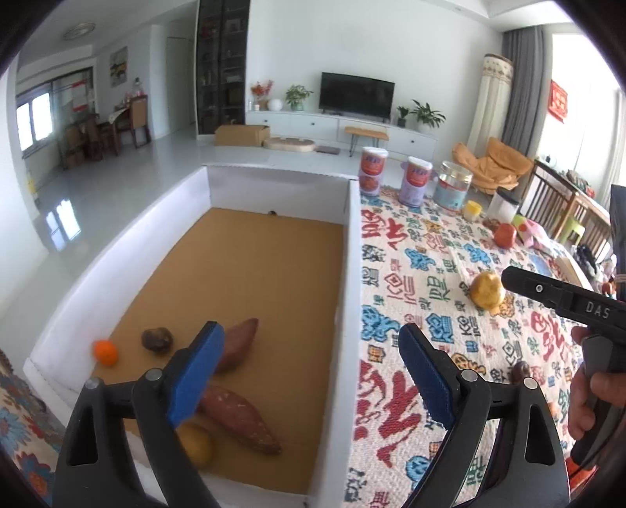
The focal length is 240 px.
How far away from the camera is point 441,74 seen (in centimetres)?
191.8

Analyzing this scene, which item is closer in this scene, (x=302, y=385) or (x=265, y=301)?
(x=302, y=385)

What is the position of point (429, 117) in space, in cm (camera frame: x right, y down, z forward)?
(142.9, -168.5, 226.8)

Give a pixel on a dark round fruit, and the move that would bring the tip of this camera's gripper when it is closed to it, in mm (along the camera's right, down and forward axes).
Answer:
(157, 340), offset (-179, 61, 102)

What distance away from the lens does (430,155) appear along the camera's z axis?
2.50m

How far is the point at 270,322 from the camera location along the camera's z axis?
0.30 metres

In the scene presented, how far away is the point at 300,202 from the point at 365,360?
0.32 meters

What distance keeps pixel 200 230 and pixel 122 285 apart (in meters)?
0.20

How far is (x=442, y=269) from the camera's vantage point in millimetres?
407

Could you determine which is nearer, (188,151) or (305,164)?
(305,164)

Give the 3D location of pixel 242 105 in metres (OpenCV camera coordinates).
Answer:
(-0.885, -2.012, 2.615)

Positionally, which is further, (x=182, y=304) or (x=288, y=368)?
(x=182, y=304)

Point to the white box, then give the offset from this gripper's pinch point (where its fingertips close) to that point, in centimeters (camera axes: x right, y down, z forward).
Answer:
(352, 250), offset (4.8, -4.4, 13.6)

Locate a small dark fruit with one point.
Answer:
(520, 369)

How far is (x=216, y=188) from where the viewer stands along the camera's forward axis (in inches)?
18.47

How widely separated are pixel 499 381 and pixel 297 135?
3.06 meters

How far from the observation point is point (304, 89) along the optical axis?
2.44m

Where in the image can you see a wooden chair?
[556, 203]

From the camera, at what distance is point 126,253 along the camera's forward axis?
268mm

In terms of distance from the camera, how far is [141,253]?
30.0cm

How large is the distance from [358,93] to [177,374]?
10.177 feet

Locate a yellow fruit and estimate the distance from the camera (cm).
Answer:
[198, 444], 14.8 cm
